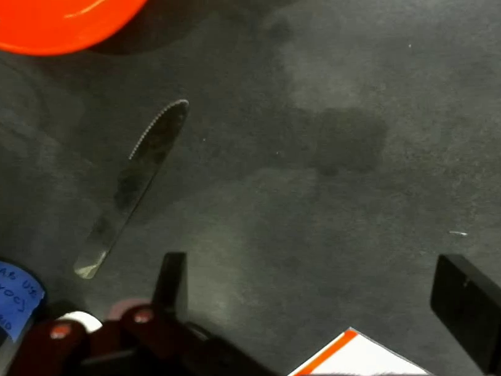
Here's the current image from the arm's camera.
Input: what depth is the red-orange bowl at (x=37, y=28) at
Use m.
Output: 0.196 m.
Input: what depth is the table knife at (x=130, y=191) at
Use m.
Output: 0.285 m.
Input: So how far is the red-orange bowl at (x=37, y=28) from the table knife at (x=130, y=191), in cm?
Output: 11.2 cm.
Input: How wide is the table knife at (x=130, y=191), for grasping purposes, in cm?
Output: 1.9 cm.
